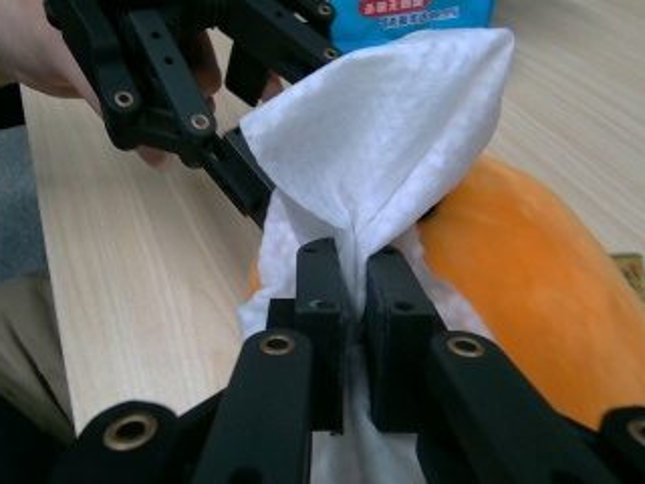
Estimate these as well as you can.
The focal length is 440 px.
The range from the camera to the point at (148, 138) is 13.4 centimetres.
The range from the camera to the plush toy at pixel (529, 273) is 9.8 centimetres.
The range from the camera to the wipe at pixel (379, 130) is 10.0 centimetres.
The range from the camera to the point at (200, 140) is 13.1 centimetres.
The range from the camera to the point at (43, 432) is 26.5 centimetres.
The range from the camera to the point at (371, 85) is 9.9 centimetres.
